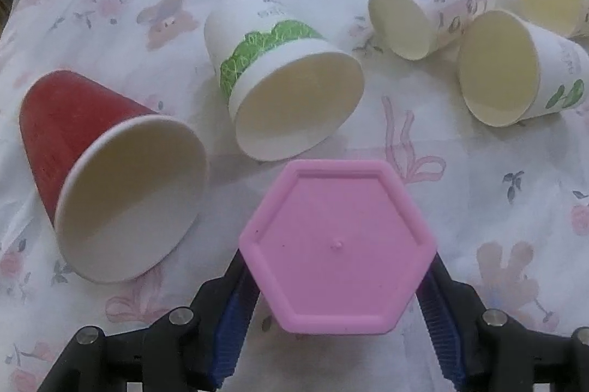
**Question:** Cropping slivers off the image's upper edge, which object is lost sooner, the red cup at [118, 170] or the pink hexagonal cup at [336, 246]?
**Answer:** the red cup

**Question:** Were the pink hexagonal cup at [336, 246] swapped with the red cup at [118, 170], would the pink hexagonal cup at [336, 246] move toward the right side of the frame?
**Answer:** no

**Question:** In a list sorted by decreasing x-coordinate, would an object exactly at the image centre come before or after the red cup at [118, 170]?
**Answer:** before

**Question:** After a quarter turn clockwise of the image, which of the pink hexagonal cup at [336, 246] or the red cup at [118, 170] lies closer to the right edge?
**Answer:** the red cup

